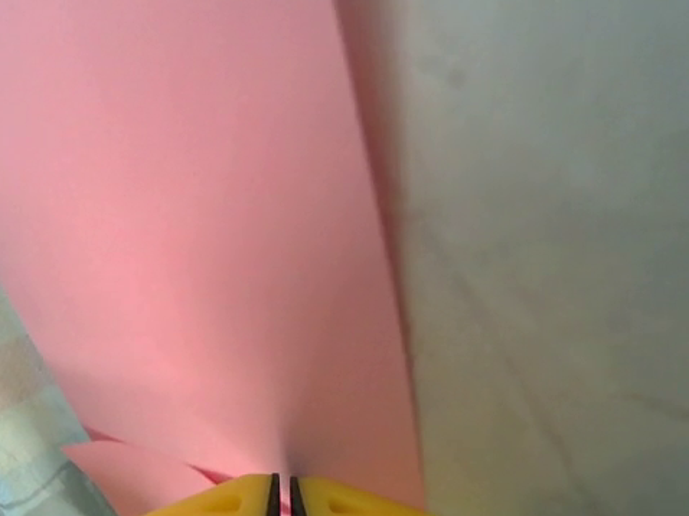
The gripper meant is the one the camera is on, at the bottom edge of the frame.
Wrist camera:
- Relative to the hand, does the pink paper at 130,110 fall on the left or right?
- Left
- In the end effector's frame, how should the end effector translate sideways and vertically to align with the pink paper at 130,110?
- Left 0.9 inches, up 2.4 inches
